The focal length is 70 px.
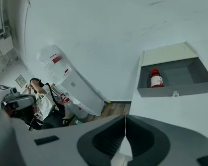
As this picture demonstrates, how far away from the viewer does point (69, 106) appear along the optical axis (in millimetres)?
1290

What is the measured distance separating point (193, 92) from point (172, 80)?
0.303 feet

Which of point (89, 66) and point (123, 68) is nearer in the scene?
point (123, 68)

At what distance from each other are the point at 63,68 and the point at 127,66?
81.5cm

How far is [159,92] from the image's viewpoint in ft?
0.605

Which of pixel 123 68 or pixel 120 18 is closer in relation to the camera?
pixel 120 18

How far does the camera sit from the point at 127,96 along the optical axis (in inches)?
38.78

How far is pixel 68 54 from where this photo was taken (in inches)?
34.84

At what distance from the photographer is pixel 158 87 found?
0.626 feet

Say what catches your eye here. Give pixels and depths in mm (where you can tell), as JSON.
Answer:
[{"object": "small bottle", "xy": [155, 78], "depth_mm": 207}, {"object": "person", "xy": [39, 93]}]

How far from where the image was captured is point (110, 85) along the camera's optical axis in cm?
96.0

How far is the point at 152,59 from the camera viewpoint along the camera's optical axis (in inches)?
10.28

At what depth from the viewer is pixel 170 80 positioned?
0.207 meters

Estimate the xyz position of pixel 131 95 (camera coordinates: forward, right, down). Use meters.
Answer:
(0.927, 0.346, 0.164)

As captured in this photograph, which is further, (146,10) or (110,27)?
(110,27)

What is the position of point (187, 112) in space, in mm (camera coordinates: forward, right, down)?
(113, 209, 85)

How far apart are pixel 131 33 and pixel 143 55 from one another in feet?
0.795

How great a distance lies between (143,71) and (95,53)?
1.779ft
